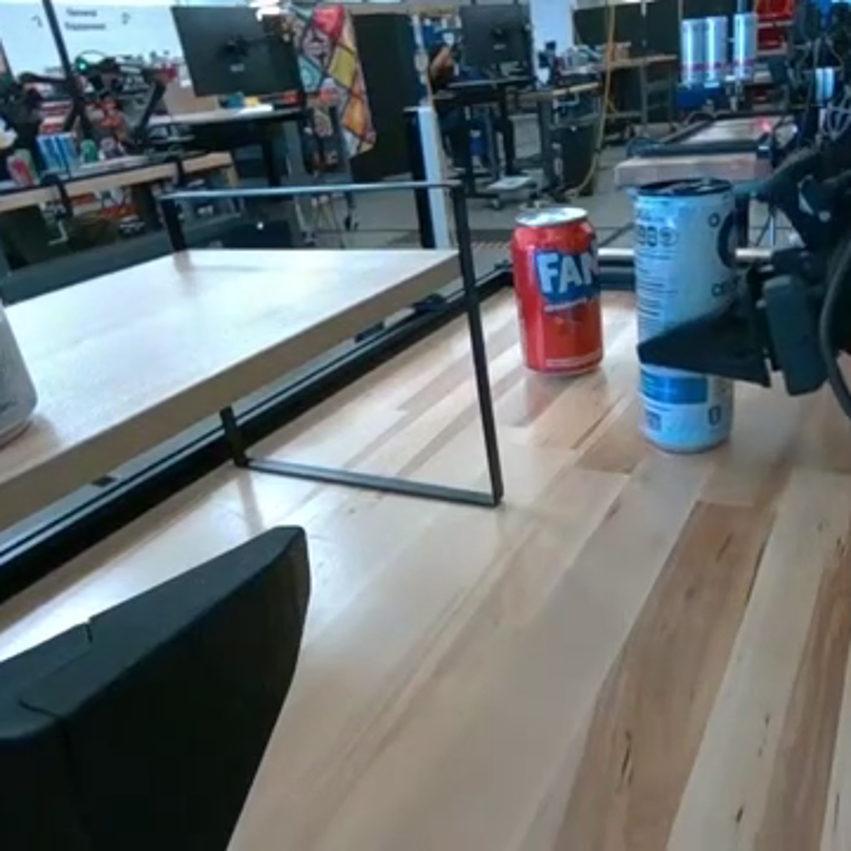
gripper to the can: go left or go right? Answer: right
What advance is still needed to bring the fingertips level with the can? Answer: approx. 34.4cm
